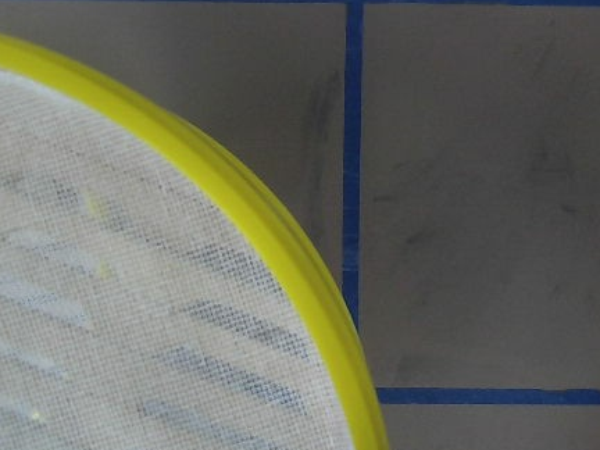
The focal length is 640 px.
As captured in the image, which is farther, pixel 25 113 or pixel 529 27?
pixel 529 27

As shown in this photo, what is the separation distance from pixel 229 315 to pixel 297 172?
22.6 centimetres

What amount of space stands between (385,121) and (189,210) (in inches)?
9.40

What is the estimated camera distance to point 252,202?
0.435 feet

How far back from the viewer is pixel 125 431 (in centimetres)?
16.9

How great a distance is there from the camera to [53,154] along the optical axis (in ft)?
0.526

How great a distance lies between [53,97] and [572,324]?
1.064ft

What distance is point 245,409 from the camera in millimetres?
161

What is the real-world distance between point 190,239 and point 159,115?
3.6cm

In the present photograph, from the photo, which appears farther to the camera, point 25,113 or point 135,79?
point 135,79

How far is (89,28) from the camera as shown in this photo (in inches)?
15.00

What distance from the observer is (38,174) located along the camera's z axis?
0.534ft

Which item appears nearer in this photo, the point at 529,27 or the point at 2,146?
the point at 2,146

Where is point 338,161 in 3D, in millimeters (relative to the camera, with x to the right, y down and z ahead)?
(22, -37, 378)

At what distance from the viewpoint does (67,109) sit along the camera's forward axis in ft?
0.512

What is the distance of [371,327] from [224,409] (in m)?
0.226

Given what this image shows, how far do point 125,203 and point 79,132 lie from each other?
0.020 meters

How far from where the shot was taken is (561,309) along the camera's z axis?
37.5 centimetres

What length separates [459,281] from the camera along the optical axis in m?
0.377

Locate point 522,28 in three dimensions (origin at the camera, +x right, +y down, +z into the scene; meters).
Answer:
(0.129, -0.114, 0.372)

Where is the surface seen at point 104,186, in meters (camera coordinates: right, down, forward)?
(-0.048, -0.009, 0.160)
